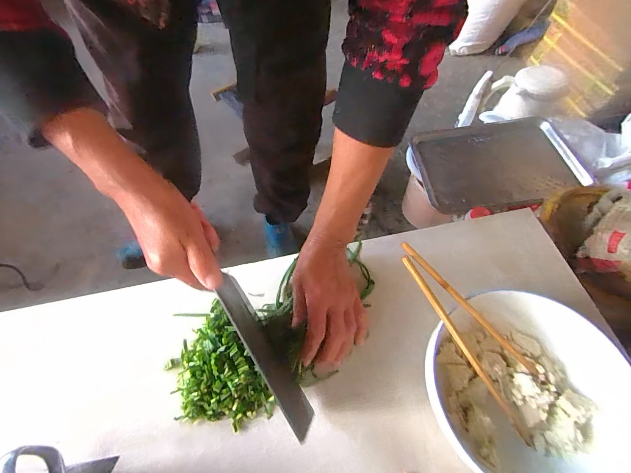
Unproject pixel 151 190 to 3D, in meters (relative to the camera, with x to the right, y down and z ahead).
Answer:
(-0.147, -0.041, 0.274)

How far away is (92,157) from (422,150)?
0.76m

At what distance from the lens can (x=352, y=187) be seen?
1.123 feet

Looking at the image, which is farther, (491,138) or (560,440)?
(491,138)

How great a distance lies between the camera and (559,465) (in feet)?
0.96

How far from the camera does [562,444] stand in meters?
0.30

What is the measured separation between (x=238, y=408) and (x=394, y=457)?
17.2cm

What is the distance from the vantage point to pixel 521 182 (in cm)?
72.3

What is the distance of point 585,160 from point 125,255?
3.775 ft

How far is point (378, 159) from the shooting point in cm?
32.7

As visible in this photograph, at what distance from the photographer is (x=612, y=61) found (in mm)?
875

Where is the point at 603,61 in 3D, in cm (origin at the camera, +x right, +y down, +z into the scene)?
(84.7, -51.6, 90.1)

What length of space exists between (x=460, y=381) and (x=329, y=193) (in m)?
0.25

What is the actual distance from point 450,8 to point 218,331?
0.38 m

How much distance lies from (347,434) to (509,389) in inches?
6.95

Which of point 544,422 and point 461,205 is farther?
point 461,205

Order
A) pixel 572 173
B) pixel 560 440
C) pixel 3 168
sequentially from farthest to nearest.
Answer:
pixel 3 168 > pixel 572 173 > pixel 560 440

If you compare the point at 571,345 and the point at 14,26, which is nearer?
the point at 14,26

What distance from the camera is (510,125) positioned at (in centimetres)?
81.1

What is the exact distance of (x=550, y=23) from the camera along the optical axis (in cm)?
110.7

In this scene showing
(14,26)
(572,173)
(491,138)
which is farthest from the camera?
(491,138)

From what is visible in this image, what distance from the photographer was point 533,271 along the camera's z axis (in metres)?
0.40

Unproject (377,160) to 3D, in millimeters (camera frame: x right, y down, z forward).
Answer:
(66, -81, 327)
